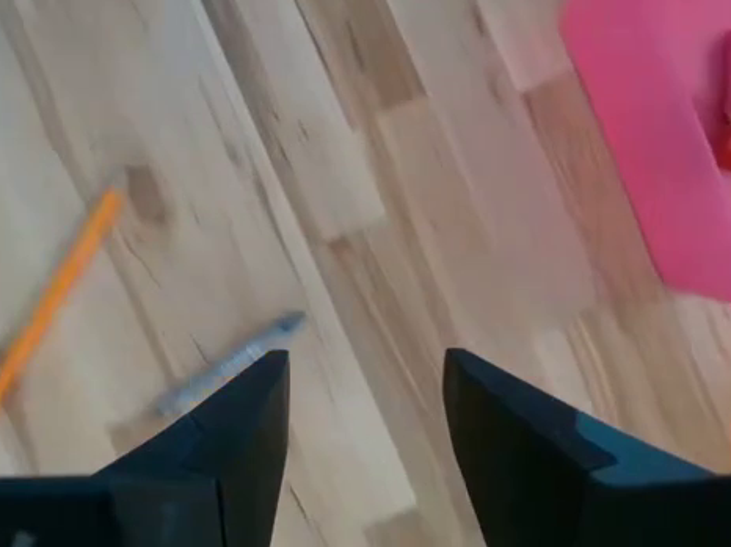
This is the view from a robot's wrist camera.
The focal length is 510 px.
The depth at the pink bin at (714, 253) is 267 mm.
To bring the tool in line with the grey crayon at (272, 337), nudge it left.
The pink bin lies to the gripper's right.
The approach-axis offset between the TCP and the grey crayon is 138 mm.
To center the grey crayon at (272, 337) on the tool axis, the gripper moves 38 mm left and 61 mm down.
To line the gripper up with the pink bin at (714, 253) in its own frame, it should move 194 mm right and 23 mm down.
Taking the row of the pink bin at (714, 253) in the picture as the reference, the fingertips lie below it.
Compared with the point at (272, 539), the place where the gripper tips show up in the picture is higher.
